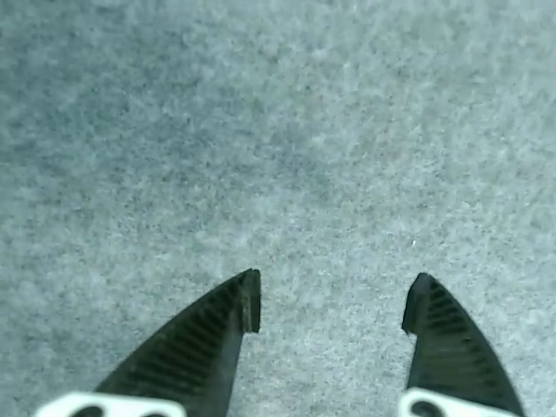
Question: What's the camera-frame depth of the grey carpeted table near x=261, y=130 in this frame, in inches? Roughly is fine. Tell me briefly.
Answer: It's about 6 inches away.

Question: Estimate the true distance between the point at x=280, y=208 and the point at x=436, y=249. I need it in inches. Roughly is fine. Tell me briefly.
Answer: They're about 3 inches apart.

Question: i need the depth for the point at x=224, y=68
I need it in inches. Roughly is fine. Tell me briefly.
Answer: Around 6 inches.

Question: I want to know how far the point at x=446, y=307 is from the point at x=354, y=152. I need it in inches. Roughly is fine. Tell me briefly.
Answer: Straight line: 3 inches.

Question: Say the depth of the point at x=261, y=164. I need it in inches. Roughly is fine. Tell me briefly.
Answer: Maybe 6 inches.

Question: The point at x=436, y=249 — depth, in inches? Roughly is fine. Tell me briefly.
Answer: The camera is 7 inches from the point at x=436, y=249.

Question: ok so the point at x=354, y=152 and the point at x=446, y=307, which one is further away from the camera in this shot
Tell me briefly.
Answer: The point at x=354, y=152 is the farther one.

